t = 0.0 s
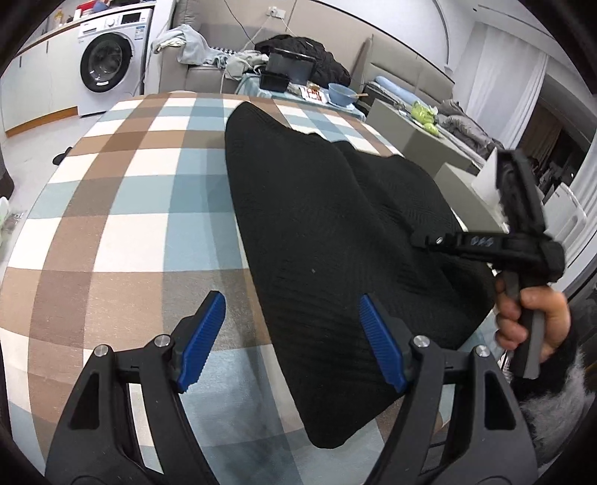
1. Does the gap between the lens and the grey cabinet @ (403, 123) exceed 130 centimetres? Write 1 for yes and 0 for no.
0
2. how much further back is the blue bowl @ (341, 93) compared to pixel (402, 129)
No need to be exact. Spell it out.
thirty-two centimetres
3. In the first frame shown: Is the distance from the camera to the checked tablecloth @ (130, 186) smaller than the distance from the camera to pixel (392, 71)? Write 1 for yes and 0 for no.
1
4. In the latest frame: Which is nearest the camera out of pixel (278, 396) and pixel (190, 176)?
pixel (278, 396)
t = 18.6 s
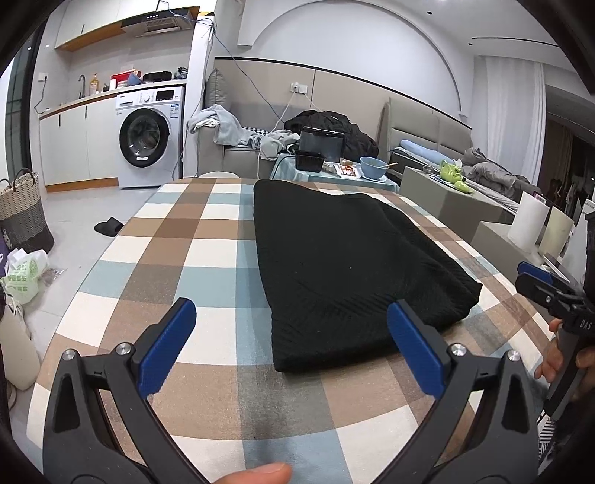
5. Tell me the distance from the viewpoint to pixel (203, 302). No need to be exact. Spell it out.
twenty-five centimetres
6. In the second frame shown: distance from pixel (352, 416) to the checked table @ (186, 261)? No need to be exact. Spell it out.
twenty-nine centimetres
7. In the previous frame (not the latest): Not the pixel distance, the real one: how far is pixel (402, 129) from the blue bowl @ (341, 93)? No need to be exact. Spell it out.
fifty-six centimetres
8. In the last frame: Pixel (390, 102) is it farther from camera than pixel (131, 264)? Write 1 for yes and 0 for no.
1
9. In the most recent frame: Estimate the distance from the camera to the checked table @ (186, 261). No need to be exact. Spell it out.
thirty-one centimetres
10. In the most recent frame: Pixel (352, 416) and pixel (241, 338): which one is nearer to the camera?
pixel (352, 416)
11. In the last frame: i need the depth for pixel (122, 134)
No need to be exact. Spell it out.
one hundred sixty-seven centimetres
